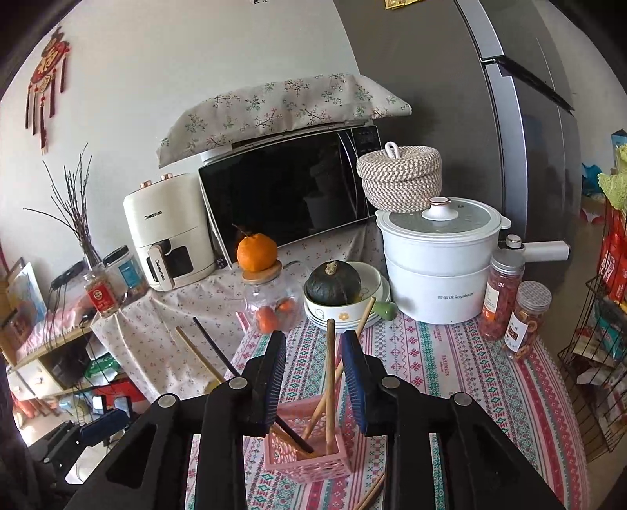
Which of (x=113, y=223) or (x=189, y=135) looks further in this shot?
(x=113, y=223)

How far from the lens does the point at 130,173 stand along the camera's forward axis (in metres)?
0.631

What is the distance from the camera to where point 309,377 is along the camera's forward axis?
0.374 meters

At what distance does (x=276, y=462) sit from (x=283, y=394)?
0.172 metres

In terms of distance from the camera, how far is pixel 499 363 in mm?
281

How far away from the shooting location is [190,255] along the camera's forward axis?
572 millimetres

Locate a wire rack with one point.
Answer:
(599,372)

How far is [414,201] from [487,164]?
0.276 meters

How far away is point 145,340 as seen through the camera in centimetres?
57.8

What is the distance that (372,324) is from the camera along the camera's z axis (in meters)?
0.432

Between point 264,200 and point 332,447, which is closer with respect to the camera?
point 332,447

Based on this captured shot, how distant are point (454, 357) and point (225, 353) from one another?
0.626 metres

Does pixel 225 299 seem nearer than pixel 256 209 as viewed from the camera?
No

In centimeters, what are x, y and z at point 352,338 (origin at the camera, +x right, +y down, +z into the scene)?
(1.8, 3.0, 11.3)

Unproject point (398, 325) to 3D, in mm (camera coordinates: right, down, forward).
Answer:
(156, 92, 425)

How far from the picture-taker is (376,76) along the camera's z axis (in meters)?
0.610

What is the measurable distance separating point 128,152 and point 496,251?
108.5cm

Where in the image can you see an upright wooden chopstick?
(330, 372)

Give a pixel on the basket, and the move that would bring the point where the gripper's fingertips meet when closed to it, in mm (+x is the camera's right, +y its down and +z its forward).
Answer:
(305,463), offset (-10, 131, 39)

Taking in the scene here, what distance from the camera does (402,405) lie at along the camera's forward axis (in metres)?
0.066
